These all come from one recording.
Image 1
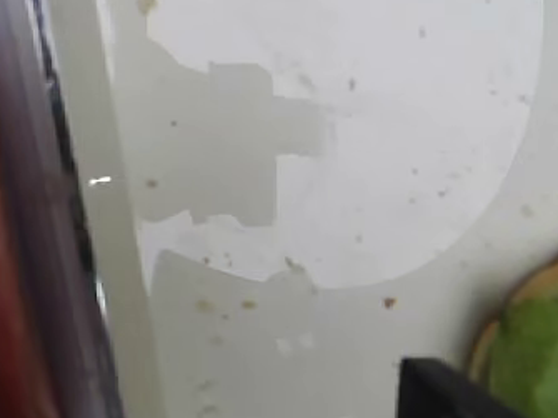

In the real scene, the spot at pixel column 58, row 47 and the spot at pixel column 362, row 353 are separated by 9cm, point to point.
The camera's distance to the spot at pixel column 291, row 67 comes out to 16cm.
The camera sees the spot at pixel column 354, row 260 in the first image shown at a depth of 18cm.
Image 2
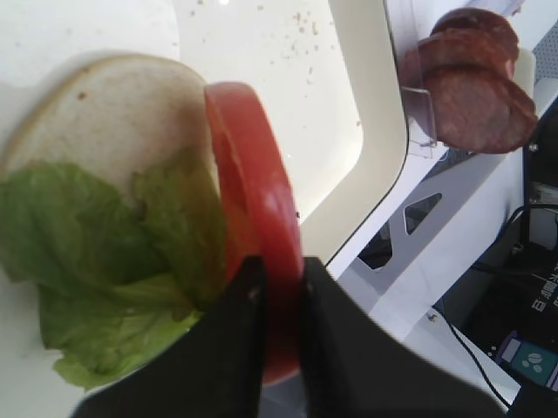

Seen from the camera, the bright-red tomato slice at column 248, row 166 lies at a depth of 10cm.
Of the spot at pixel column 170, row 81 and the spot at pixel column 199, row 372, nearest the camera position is the spot at pixel column 199, row 372.
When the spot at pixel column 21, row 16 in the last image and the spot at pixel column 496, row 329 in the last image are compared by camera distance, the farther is the spot at pixel column 496, row 329 in the last image.
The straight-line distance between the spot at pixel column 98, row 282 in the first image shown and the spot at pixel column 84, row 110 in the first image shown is 4cm.
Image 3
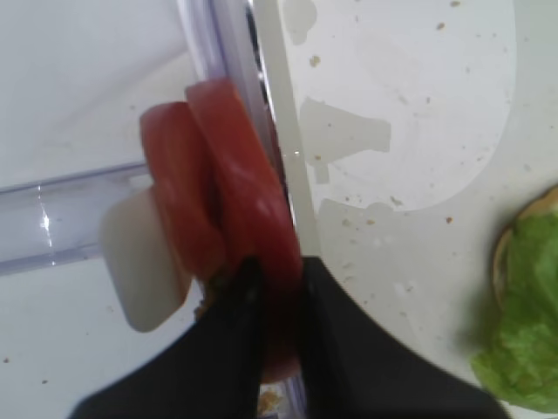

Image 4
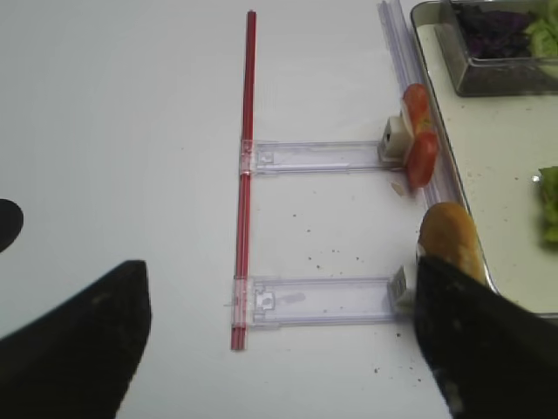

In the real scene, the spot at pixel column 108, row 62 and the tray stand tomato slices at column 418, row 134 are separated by 35cm, point to point.
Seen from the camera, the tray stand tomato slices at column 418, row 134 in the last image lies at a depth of 35cm.
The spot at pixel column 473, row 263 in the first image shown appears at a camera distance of 19cm.
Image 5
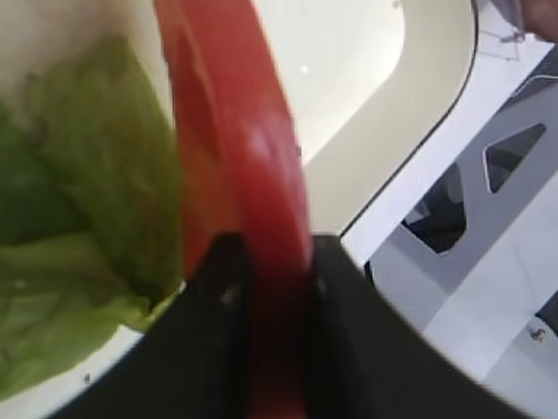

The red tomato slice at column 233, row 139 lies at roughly 10cm from the camera.
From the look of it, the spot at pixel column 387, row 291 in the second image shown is 50cm from the camera.
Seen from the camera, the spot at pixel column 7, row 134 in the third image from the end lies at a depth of 16cm.
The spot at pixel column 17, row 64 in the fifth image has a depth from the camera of 15cm.
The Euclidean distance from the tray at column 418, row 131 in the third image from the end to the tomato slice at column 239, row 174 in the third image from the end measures 9cm.
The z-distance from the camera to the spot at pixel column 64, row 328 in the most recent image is 16cm.
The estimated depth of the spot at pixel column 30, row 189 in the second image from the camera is 12cm.
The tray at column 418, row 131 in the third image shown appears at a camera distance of 16cm.
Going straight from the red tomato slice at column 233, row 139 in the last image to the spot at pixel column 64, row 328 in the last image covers 8cm.
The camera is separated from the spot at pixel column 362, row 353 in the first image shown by 19cm.
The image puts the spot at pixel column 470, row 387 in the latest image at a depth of 7cm.
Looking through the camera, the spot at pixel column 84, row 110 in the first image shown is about 16cm away.
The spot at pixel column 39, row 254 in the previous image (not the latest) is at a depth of 36cm.
